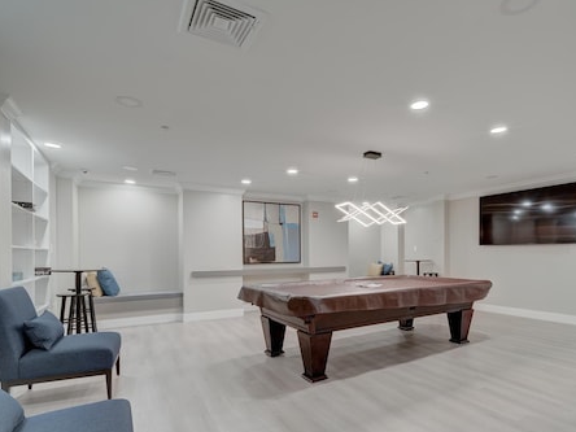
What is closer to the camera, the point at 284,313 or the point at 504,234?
the point at 284,313

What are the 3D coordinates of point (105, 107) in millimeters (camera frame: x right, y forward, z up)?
(-1570, 3318, 925)

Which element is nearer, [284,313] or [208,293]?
[284,313]

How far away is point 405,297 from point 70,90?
11.5ft

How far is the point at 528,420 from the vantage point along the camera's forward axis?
6.85 ft

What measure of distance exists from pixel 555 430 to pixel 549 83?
253 centimetres

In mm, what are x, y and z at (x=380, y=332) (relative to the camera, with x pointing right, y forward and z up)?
(1419, 4845, -1779)

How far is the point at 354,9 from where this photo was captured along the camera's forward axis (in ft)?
6.30

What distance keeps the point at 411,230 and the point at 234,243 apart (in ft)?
15.3

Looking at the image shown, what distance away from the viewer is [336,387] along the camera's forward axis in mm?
2882

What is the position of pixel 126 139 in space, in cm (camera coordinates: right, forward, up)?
(-177, 416, 82)

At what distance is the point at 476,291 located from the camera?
4024 millimetres

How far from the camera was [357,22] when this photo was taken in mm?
2022

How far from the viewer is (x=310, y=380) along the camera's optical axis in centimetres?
303

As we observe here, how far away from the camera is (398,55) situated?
230cm

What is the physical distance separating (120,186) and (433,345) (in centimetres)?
585

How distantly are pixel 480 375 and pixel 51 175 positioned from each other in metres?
6.15

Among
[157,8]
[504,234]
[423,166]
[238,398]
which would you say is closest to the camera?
[157,8]

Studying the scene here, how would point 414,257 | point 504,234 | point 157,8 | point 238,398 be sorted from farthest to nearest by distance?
point 414,257 → point 504,234 → point 238,398 → point 157,8

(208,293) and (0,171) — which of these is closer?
(0,171)

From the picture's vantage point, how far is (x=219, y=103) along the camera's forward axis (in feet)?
10.3

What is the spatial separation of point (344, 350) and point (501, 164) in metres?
3.61

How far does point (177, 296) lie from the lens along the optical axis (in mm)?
6304
